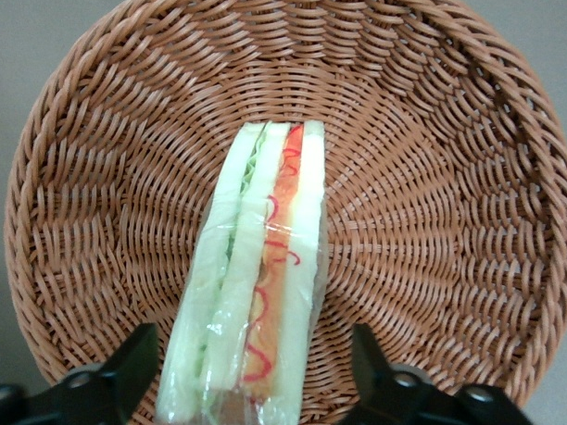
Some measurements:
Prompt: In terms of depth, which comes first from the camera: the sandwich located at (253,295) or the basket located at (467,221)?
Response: sandwich

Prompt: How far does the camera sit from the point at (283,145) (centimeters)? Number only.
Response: 17.5

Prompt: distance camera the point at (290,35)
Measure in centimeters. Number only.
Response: 19.9

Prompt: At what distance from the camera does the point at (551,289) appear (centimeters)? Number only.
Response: 17.7

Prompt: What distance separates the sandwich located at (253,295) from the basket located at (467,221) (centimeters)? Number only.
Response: 14.9

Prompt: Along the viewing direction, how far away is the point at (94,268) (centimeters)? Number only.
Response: 21.5

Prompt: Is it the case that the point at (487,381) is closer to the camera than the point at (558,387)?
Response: yes

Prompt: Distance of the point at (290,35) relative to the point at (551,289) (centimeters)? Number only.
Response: 18.9

